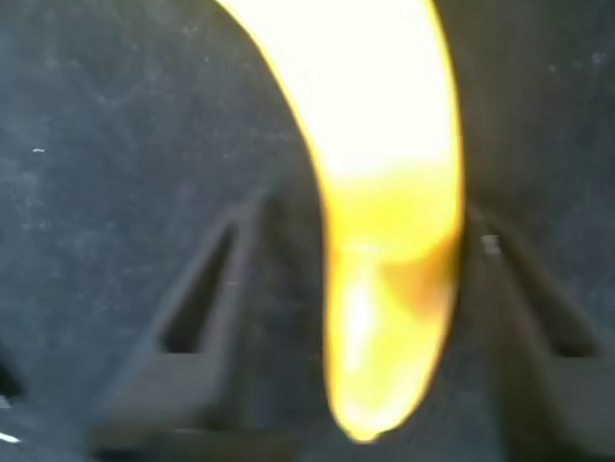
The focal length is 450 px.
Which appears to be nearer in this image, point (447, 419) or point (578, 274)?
point (578, 274)

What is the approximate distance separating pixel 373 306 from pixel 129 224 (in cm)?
7.3

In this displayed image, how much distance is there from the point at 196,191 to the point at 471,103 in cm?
7.7

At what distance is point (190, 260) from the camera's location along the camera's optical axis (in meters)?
0.136

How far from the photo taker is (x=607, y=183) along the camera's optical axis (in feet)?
0.400

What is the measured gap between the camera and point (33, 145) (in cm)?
12.0

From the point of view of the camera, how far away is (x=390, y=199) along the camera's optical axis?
0.346 feet

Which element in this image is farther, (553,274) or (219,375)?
(553,274)

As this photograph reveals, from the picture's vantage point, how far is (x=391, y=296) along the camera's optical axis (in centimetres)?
11.6

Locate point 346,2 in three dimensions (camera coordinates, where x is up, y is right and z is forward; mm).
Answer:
(45, 8, 89)

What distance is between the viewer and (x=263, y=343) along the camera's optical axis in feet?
0.501

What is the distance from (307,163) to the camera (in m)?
0.122

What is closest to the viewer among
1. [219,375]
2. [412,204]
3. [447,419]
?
[219,375]

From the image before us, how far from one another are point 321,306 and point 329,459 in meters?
0.080

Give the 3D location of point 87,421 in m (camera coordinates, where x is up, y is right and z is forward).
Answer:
(-0.072, -0.084, 0.172)

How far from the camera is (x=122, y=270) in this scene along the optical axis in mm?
138

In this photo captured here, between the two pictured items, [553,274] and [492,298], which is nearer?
[492,298]

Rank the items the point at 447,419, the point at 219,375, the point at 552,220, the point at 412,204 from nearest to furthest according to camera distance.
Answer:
the point at 219,375, the point at 412,204, the point at 552,220, the point at 447,419

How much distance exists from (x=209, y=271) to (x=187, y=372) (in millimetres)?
26

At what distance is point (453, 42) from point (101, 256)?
0.114 metres

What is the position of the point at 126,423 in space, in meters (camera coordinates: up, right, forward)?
(-0.029, -0.027, 0.068)

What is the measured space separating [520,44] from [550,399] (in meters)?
0.081

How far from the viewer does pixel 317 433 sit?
0.175 metres
